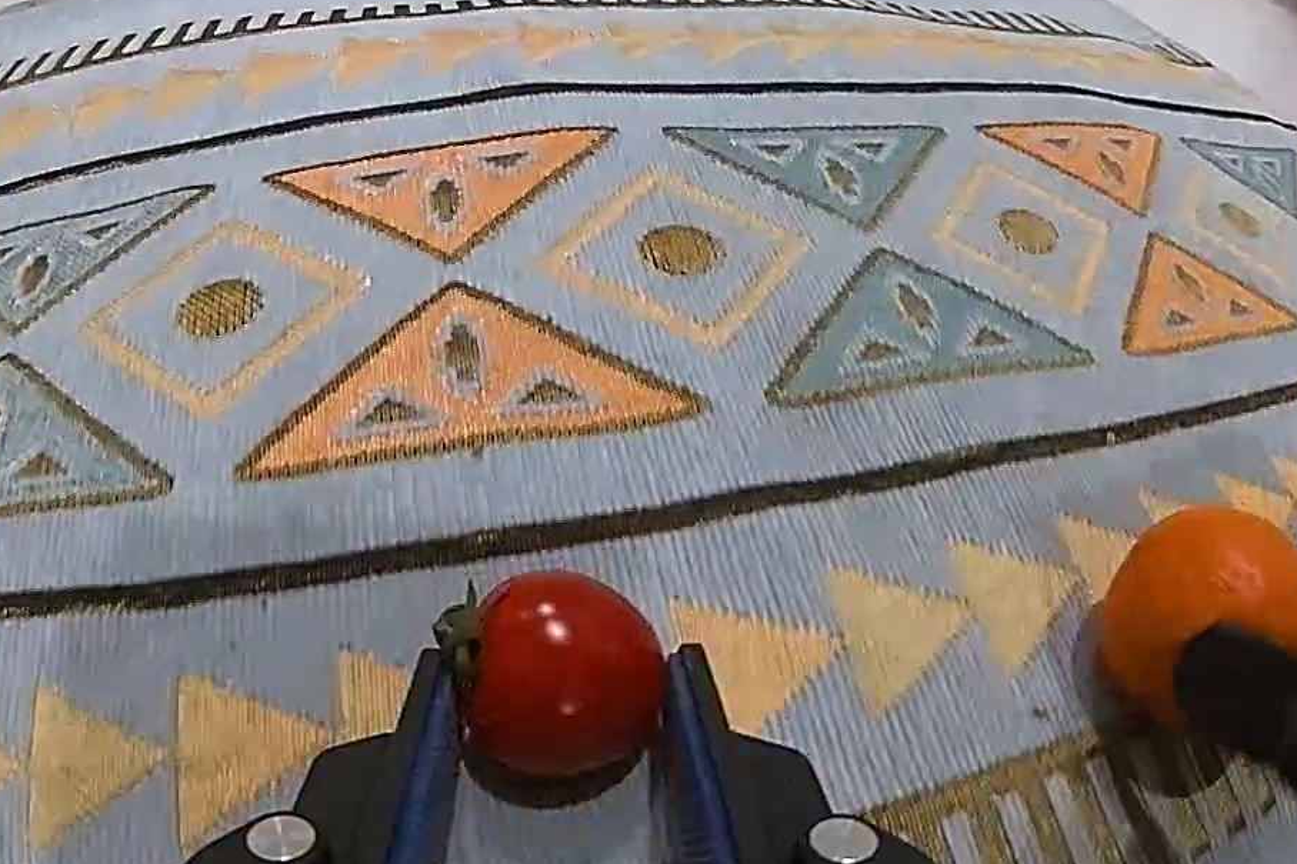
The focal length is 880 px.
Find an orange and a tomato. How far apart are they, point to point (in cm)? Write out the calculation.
Orange: pixel (1210, 566), depth ≈ 10.8 cm
Tomato: pixel (559, 669), depth ≈ 11.0 cm
Difference across the image ≈ 10.1 cm
Depth difference = 11.0 - 10.8 = 0.2 cm
Distance = sqrt(difference across the image^2 + depth difference^2) = sqrt(10.1^2 + 0.2^2) = 10.1 cm
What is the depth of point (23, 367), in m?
0.163
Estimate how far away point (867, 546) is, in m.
0.148
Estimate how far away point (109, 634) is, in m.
0.131
